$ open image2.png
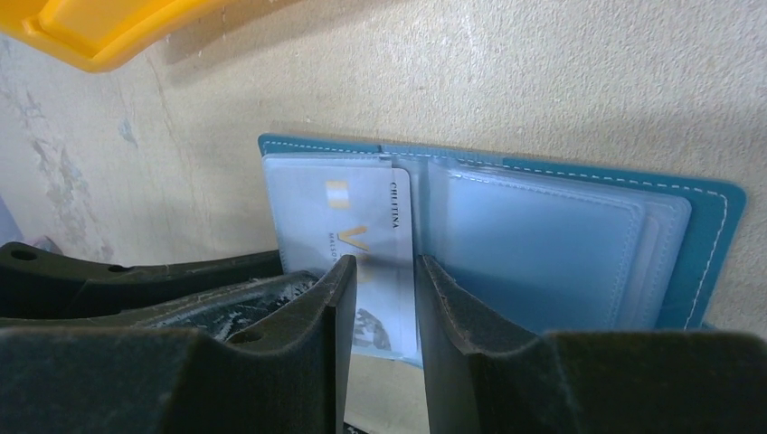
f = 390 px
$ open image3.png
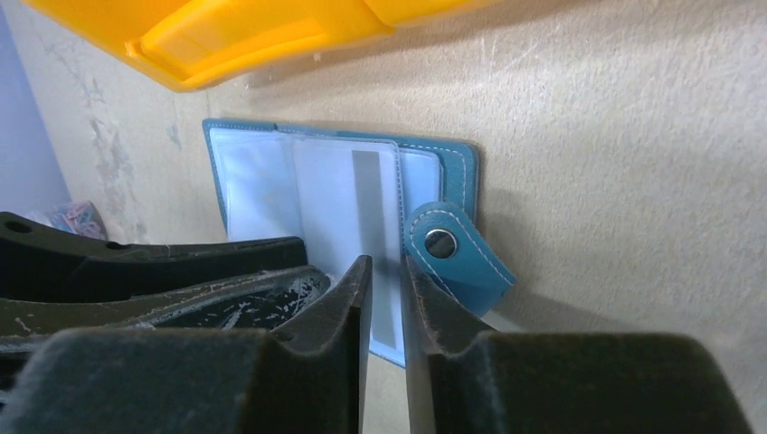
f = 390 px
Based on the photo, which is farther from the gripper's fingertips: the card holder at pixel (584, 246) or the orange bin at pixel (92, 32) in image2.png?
The orange bin.

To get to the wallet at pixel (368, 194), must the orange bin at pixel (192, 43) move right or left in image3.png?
Right.

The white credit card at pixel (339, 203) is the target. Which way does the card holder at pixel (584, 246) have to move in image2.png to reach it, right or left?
Left.

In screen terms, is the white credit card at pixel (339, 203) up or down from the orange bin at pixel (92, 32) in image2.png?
Down.

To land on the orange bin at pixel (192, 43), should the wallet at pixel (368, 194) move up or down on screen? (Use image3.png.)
Up.

